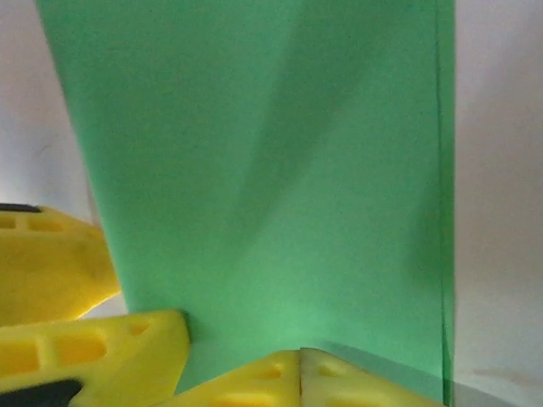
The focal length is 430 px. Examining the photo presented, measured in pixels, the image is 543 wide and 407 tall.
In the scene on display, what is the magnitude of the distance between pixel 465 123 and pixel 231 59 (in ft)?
0.161

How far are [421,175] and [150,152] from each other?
0.239ft

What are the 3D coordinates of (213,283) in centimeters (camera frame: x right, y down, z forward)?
(-1.5, 2.1, 11.3)

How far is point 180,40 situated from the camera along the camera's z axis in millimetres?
97

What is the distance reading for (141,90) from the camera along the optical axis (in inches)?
4.35

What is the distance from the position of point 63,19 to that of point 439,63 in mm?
111

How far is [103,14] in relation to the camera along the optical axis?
0.371ft

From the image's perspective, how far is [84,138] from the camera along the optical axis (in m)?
0.136

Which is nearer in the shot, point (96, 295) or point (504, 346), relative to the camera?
point (504, 346)

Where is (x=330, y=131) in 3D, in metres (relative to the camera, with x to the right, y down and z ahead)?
(0.011, -0.013, 0.078)

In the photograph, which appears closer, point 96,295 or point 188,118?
point 188,118

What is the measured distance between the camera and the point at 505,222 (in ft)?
0.208

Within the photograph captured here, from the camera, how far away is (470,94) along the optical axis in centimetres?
6.1

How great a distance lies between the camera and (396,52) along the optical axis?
66 mm

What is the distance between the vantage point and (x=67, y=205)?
170 millimetres

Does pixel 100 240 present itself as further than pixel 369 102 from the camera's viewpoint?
Yes

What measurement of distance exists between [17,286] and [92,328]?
0.055 m

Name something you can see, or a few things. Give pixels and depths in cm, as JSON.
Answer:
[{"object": "paper", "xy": [275, 145], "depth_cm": 8.8}]
